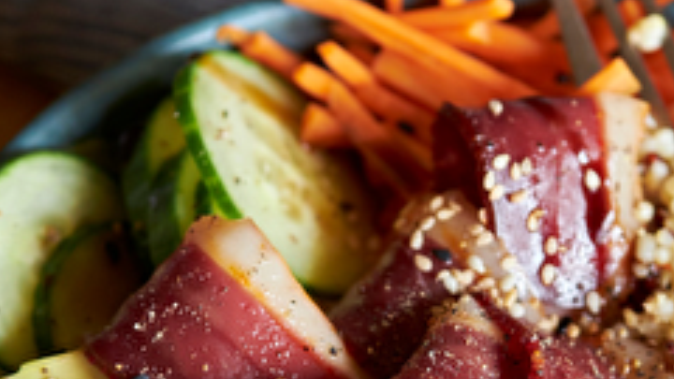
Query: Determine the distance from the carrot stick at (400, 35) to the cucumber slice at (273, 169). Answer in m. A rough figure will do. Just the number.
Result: 0.03
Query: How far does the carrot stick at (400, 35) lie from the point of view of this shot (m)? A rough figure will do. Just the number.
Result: 0.35
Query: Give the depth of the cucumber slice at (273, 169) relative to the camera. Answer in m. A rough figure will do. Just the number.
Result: 0.35
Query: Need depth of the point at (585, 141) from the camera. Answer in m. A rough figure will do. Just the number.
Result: 0.33
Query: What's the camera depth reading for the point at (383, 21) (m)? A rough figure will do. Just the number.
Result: 0.35
